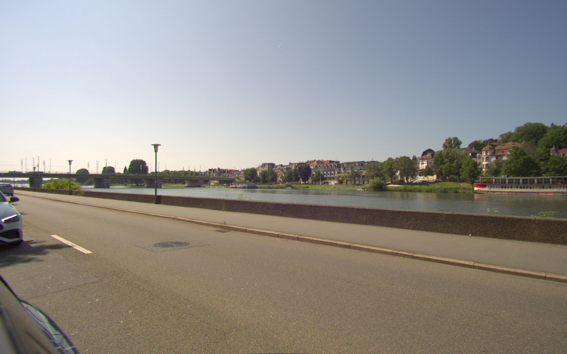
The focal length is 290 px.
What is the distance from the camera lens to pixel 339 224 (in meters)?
10.5

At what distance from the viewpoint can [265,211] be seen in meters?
13.0

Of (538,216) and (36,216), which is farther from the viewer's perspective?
(36,216)

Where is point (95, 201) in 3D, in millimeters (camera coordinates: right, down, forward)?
(-15835, 2096, 25447)

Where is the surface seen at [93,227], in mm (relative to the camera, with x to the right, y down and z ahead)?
(-6380, 1727, 10136)

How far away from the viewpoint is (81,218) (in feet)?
42.5

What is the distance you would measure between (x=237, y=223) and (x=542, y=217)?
9271 mm

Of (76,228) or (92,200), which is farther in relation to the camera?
(92,200)

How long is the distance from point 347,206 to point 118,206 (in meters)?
15.5

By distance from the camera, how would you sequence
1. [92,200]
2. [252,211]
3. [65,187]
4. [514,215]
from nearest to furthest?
[514,215], [252,211], [92,200], [65,187]

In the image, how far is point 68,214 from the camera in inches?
569

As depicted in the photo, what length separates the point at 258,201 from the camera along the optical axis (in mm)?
13839

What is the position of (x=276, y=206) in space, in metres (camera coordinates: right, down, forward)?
(-0.10, 1.25, 12.63)

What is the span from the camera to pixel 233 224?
1059 centimetres

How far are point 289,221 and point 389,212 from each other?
3.61 m

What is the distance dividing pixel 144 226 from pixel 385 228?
8.28 m

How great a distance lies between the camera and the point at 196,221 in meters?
11.6

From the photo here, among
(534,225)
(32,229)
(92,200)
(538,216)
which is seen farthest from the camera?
(92,200)

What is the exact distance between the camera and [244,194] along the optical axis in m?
16.4

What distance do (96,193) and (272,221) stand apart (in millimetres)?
24482

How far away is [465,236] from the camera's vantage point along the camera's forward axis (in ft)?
26.1

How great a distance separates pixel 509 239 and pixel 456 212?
1.36 metres

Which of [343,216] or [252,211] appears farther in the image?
[252,211]
